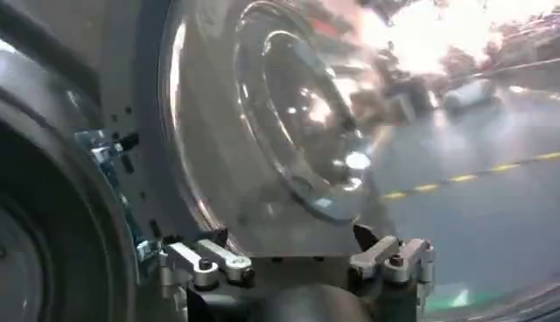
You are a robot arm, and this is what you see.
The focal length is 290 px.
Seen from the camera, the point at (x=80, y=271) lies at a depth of 69.2cm.
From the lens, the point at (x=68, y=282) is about 69.2cm away.
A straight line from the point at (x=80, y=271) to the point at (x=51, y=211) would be 16.1cm long.
